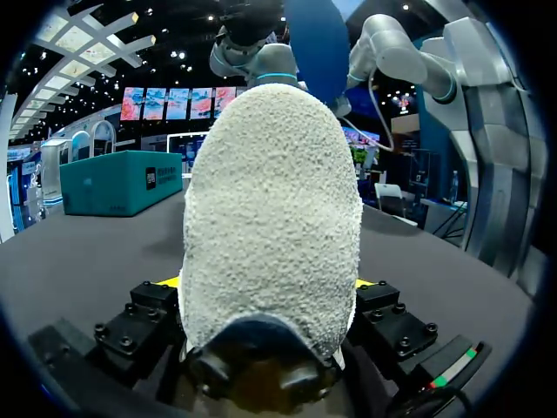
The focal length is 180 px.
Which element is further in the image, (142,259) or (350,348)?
(142,259)

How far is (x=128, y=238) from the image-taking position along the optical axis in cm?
21.8

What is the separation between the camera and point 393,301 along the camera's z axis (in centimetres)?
6.3

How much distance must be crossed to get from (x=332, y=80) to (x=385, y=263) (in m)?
0.226

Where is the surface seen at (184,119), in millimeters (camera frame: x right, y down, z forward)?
(-2346, -2381, 4138)

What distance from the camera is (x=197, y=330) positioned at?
0.152 ft

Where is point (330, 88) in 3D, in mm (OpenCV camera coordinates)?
(69, -142, 177)

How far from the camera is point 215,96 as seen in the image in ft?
13.801

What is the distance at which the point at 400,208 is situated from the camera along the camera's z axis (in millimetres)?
1674

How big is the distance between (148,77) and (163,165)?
539.2 cm

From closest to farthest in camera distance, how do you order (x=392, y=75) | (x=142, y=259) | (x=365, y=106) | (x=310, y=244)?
(x=310, y=244) → (x=142, y=259) → (x=392, y=75) → (x=365, y=106)

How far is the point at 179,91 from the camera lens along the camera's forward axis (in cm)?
383.2

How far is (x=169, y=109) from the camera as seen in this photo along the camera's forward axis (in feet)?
12.811

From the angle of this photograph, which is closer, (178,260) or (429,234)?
(178,260)

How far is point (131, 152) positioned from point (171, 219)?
0.551 ft

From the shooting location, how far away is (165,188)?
49.0 centimetres

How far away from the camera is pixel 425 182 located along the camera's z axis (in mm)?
1593

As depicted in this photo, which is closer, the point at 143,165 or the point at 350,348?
the point at 350,348

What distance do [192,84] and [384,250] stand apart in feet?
18.124

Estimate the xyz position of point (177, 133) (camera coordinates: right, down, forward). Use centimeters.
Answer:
(-255.6, -200.7, 418.6)

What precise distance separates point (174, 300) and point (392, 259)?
23.8cm

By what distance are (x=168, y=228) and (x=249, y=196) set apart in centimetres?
28.4

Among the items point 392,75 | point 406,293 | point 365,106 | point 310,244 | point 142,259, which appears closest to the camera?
point 310,244
